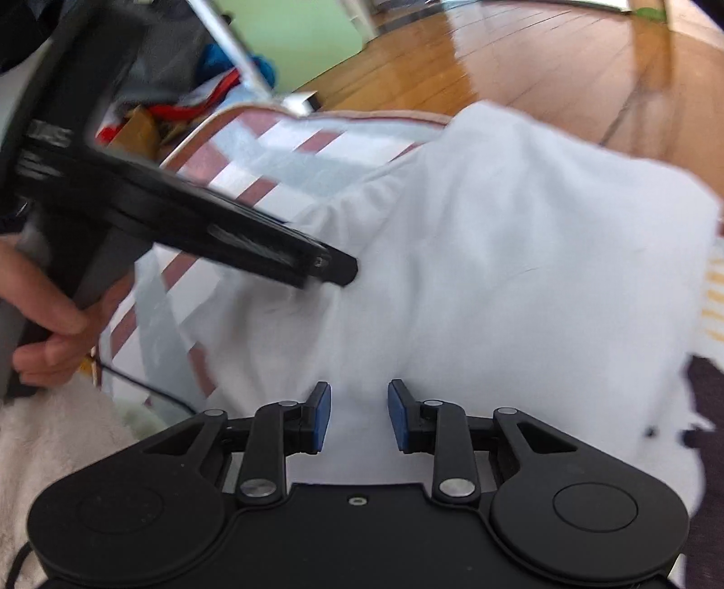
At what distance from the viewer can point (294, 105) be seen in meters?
0.543

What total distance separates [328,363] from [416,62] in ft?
2.334

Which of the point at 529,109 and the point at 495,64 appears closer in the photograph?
the point at 529,109

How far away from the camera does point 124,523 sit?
0.040 meters

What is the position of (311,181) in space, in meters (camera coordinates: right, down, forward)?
(-0.053, -0.168, 0.400)

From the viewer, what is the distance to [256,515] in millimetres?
50

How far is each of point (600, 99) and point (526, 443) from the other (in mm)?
474

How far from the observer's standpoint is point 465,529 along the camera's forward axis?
1.82 inches

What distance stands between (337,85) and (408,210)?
2.126 feet

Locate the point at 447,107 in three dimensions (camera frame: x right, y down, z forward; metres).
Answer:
(0.131, -0.287, 0.391)

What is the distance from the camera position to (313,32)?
0.673 metres

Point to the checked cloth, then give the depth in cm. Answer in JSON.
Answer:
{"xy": [281, 159], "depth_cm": 48.2}

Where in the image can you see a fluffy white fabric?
[54,435]

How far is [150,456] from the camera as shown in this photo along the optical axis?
0.061 meters

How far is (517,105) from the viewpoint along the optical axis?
0.336 metres

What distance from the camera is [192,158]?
1.788 feet

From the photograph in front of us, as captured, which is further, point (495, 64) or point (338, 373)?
point (495, 64)

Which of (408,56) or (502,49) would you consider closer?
(502,49)

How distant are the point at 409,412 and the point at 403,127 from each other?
404mm
